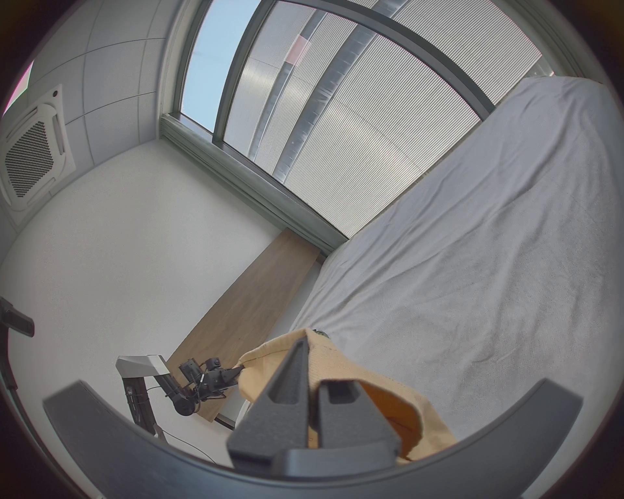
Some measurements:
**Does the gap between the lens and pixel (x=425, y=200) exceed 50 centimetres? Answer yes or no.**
Yes.

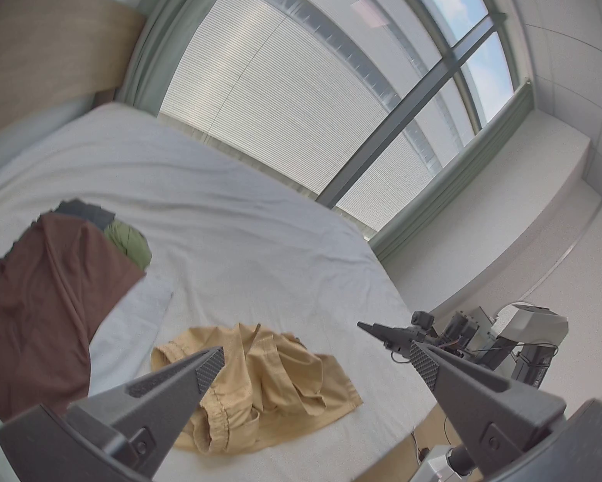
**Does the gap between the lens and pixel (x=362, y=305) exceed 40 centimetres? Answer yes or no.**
Yes.

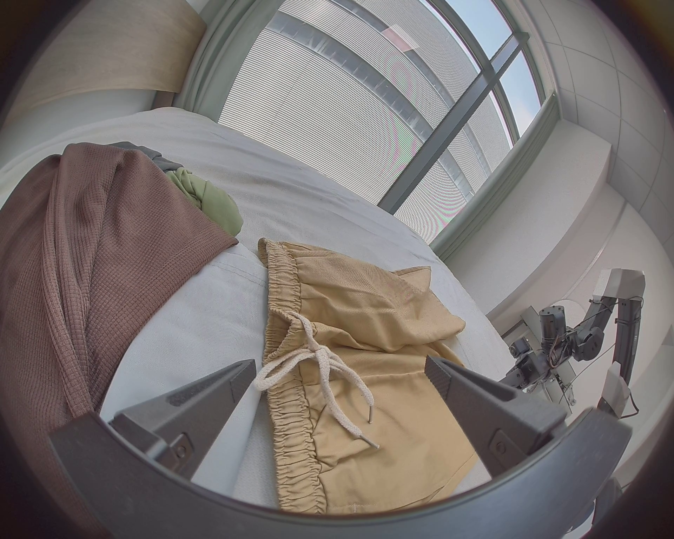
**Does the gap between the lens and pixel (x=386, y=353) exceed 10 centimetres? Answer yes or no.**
Yes.

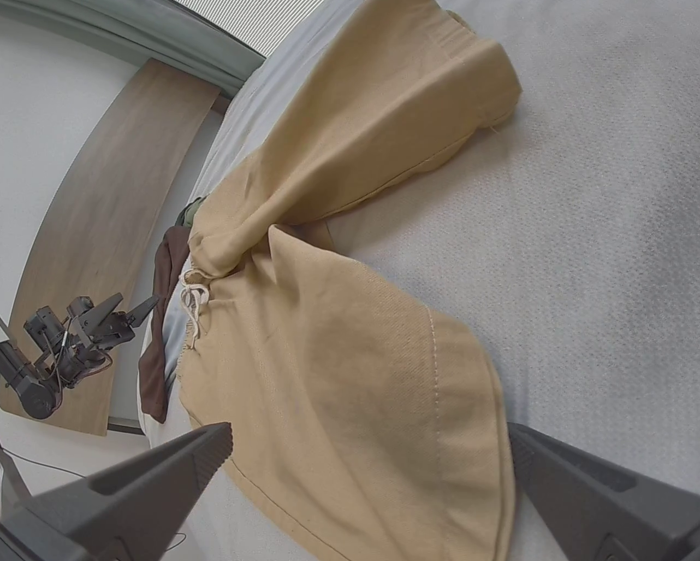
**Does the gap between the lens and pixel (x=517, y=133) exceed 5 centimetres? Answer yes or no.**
Yes.

